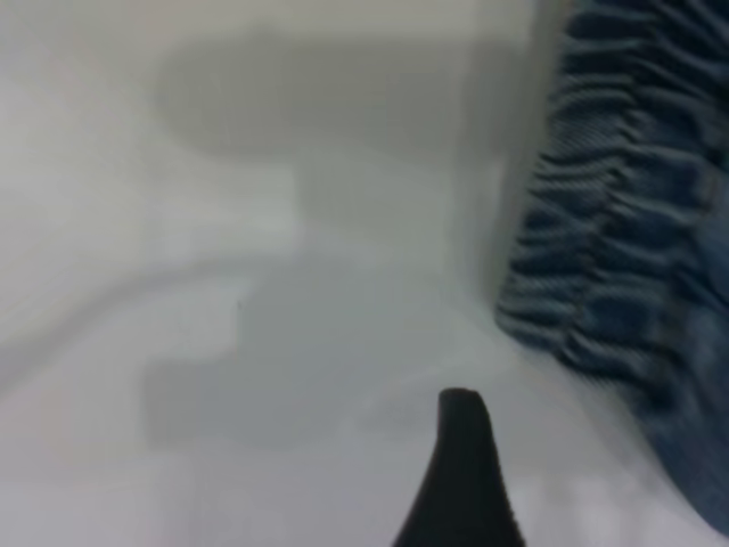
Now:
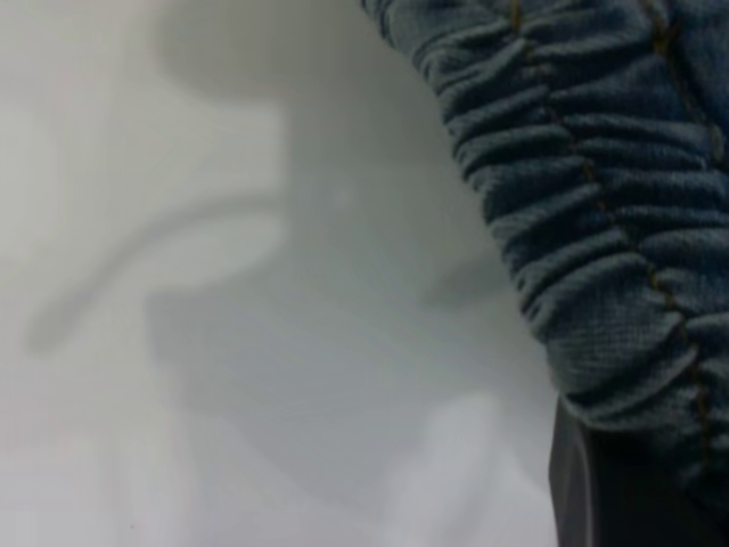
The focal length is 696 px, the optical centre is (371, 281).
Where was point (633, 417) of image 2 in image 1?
on the gripper
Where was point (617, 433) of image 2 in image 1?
on the gripper
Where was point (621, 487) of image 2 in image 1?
on the gripper
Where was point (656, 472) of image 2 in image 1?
on the gripper
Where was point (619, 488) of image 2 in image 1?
on the gripper
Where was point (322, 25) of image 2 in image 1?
out of view
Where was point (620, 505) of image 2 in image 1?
on the gripper
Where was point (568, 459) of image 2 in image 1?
on the gripper
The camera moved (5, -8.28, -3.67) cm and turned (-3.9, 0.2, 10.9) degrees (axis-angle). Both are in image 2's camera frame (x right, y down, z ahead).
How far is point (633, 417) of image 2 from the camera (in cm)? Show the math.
In image 1: it moves with the camera, so can't triangulate
Depth ≈ 10.9 cm
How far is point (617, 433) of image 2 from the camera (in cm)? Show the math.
In image 1: it moves with the camera, so can't triangulate
Depth ≈ 10.8 cm
